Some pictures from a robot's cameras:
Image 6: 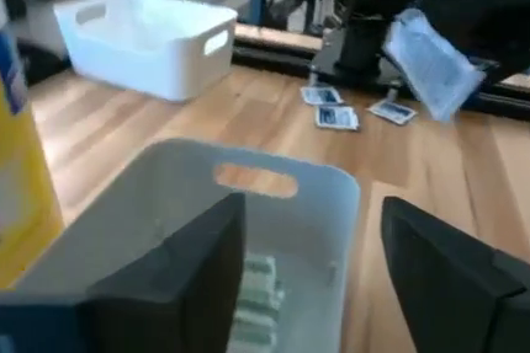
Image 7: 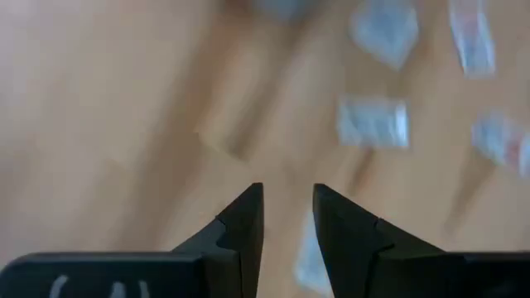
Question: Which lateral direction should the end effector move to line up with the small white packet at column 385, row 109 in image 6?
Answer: right

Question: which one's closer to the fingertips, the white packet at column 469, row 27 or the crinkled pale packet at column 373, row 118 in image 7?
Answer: the crinkled pale packet

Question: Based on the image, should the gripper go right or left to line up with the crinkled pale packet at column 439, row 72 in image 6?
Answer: right

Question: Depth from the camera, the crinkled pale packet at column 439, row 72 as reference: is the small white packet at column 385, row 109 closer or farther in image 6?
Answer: farther

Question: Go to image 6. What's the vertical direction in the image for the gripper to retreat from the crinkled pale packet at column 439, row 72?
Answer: down

